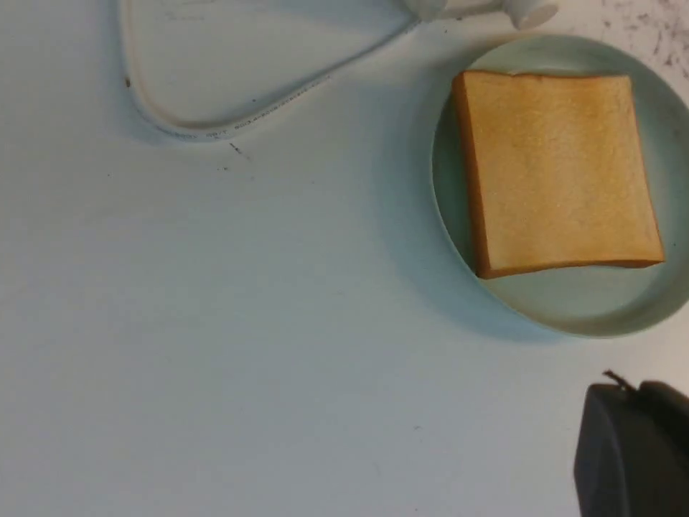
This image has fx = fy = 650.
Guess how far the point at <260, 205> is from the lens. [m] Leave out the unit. 0.349
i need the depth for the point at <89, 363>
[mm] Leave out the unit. 314
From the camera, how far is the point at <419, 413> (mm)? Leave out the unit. 337
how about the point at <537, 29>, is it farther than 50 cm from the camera no
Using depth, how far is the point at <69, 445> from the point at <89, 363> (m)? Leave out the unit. 0.038
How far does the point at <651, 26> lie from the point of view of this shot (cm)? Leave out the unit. 43.2
